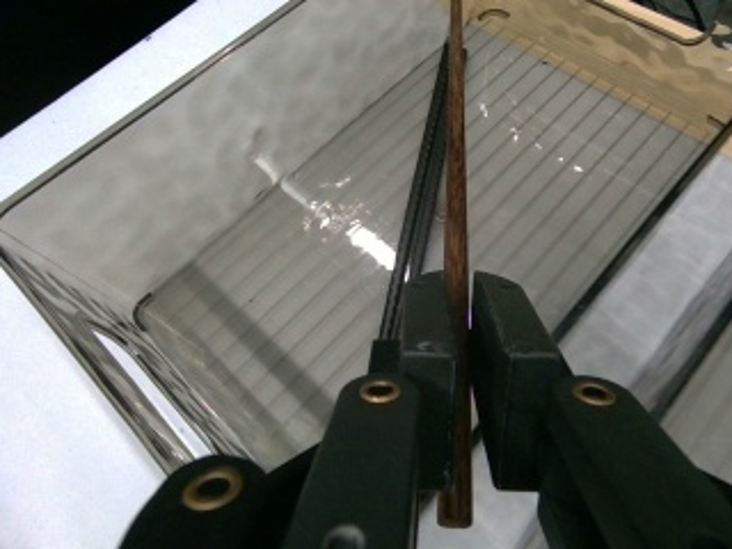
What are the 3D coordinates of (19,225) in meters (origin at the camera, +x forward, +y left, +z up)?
(0.168, 0.110, 0.016)

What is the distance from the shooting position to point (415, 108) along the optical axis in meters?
0.254

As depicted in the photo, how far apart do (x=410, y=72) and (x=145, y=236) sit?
0.157 m

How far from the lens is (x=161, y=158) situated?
19.4 cm

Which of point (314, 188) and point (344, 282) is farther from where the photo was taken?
point (314, 188)

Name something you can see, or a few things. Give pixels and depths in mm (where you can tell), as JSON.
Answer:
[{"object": "dark chopstick", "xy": [415, 216], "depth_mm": 225}, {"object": "brown wooden chopstick", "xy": [454, 172]}]

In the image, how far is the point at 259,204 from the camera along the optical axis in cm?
24.3

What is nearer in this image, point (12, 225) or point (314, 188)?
point (12, 225)

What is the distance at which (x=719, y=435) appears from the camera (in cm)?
16.8

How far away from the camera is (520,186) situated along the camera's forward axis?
0.741 ft

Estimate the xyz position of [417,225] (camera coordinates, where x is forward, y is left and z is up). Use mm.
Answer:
(223, -24, 22)

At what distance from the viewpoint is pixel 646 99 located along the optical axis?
0.776 ft

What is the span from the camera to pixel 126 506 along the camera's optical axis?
0.194m

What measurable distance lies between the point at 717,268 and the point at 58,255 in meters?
0.254

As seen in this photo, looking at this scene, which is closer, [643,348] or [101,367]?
[101,367]

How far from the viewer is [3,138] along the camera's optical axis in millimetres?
292

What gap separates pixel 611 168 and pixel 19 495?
284 mm

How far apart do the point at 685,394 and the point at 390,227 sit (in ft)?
0.448
